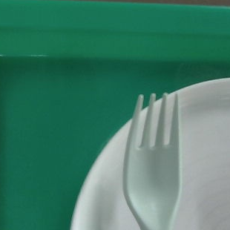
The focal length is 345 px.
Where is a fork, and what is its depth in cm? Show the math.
Pixel: (152, 185)
Opposite edges: (122, 179), (181, 179)
Size in the image = 181 - 122 = 59 px
Physical size ~ 2.5 cm
Depth = focal length * physical size / size in the image = 345 * 2.5 / 59 = 14.6 cm
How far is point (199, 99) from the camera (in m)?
0.182
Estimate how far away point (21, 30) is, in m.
0.170
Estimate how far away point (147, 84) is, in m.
0.201
